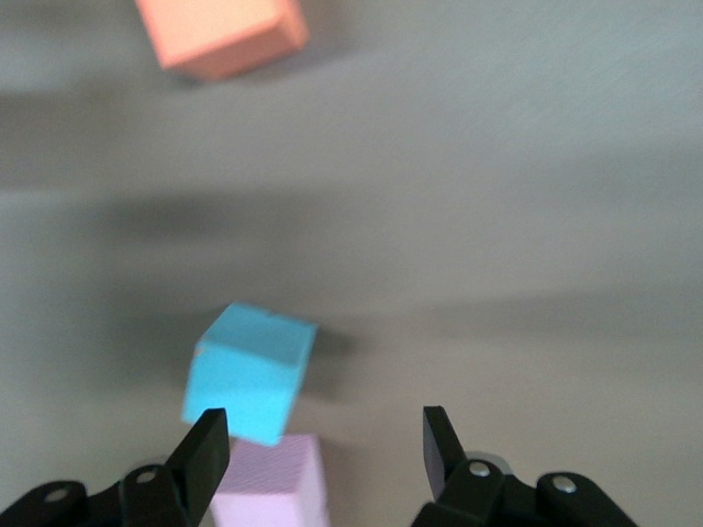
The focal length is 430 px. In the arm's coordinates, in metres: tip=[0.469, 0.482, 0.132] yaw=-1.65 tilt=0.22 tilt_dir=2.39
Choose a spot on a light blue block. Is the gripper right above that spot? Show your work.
Light blue block: at (249, 361)
Spot straight below the gripper: (362, 298)
Gap right in the picture ≈ -0.060 m
Gap up in the picture ≈ -0.020 m
Picture right, in the arm's axes = (cos(yaw), sin(yaw)) = (cos(-1.65), sin(-1.65)) = (-0.079, -0.997)
Picture up, in the arm's axes = (-sin(yaw), cos(yaw)) = (0.997, -0.079)
Move = gap right × picture right + gap up × picture up = -0.060 × (-0.079, -0.997) + (-0.020) × (0.997, -0.079) = (-0.015, 0.061) m
Target = tip + move = (0.469, 0.482) + (-0.015, 0.061) = (0.454, 0.543) m
Distance to move = √((-0.015)² + 0.061²) = 0.063 m
Lined up (within 0.02 m)? 0.063 ≥ 0.02, so no
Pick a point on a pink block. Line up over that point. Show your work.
Pink block: at (271, 488)
Spot straight below the gripper: (362, 298)
Gap right in the picture ≈ -0.054 m
Gap up in the picture ≈ -0.115 m
Picture right, in the arm's axes = (cos(yaw), sin(yaw)) = (cos(-1.65), sin(-1.65)) = (-0.079, -0.997)
Picture up, in the arm's axes = (-sin(yaw), cos(yaw)) = (0.997, -0.079)
Move = gap right × picture right + gap up × picture up = -0.054 × (-0.079, -0.997) + (-0.115) × (0.997, -0.079) = (-0.110, 0.063) m
Target = tip + move = (0.469, 0.482) + (-0.110, 0.063) = (0.359, 0.545) m
Distance to move = √((-0.110)² + 0.063²) = 0.127 m
Lined up before the move (within 0.02 m)? 0.127 ≥ 0.02, so no
